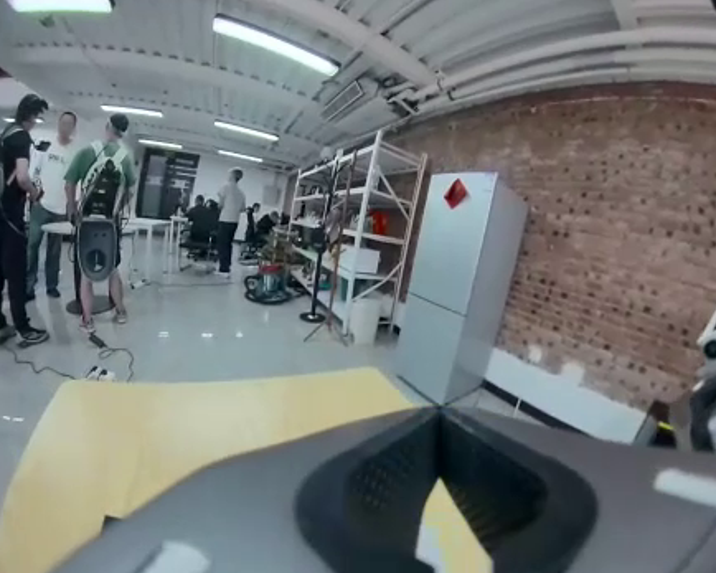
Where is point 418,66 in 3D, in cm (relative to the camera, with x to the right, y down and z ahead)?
(45.3, -220.3, 195.7)

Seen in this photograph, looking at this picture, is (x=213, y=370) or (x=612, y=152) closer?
(x=612, y=152)

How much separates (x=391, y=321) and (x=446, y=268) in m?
1.418

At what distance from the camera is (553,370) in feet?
4.193

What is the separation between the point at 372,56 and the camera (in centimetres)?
187.7

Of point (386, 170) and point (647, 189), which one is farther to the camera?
point (386, 170)

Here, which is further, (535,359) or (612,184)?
(535,359)

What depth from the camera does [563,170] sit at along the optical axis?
122.2 centimetres

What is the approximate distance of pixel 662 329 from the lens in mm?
691

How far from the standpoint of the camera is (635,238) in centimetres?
83.4

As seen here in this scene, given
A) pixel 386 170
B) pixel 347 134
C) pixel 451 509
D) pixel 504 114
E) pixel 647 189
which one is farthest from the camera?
pixel 347 134

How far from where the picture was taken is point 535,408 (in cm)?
136.5

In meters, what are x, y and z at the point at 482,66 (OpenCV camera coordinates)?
(0.819, -1.696, 1.344)

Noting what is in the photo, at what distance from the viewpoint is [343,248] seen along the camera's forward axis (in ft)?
8.534

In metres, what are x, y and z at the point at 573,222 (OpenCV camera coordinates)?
(1.362, -0.434, 1.182)

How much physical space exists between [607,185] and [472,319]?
125.2 centimetres

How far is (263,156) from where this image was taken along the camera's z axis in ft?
18.632

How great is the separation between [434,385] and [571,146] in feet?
6.390

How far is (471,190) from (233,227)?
3.830 metres

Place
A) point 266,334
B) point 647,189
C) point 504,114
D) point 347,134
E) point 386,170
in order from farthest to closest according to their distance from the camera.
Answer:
1. point 347,134
2. point 386,170
3. point 266,334
4. point 504,114
5. point 647,189

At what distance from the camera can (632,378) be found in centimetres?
81.8

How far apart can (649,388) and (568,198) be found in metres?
1.336

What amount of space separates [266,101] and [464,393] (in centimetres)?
488.4
